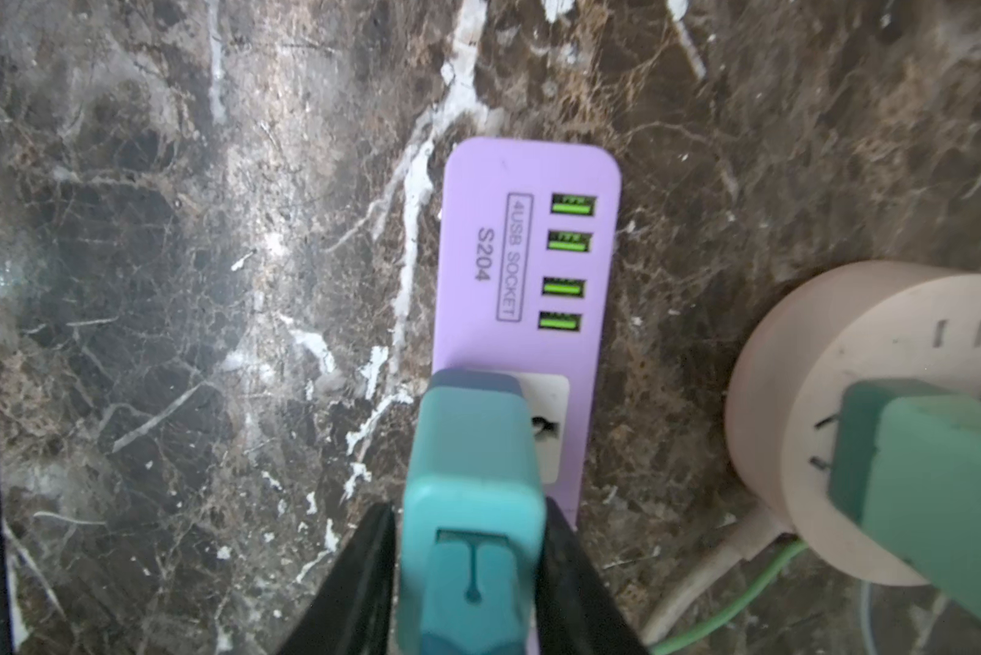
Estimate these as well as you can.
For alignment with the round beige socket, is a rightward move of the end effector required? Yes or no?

Yes

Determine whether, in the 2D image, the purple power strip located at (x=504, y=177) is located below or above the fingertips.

Above

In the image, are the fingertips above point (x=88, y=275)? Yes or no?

No

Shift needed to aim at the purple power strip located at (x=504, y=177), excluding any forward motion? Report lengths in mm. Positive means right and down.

13, -62

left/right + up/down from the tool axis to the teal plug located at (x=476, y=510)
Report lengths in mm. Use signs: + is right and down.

4, -18

